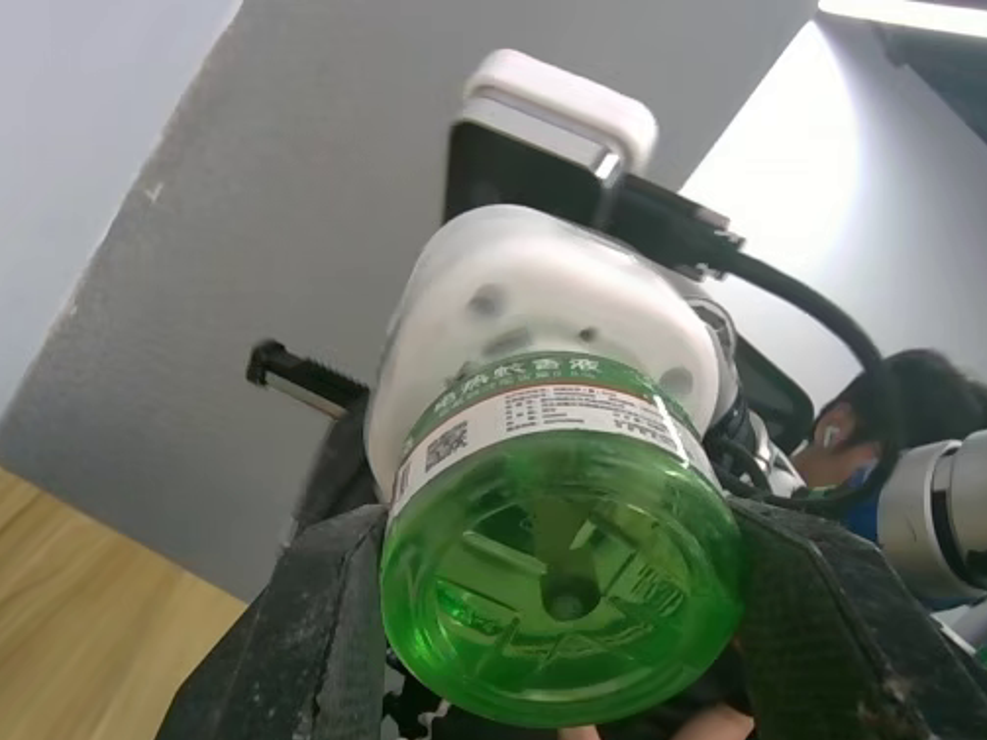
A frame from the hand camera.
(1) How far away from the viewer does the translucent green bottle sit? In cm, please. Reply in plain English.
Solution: Relative to the camera, the translucent green bottle sits at a depth of 9.4 cm.
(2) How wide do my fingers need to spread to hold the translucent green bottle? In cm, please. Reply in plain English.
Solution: The true width of the translucent green bottle is 4.1 cm.
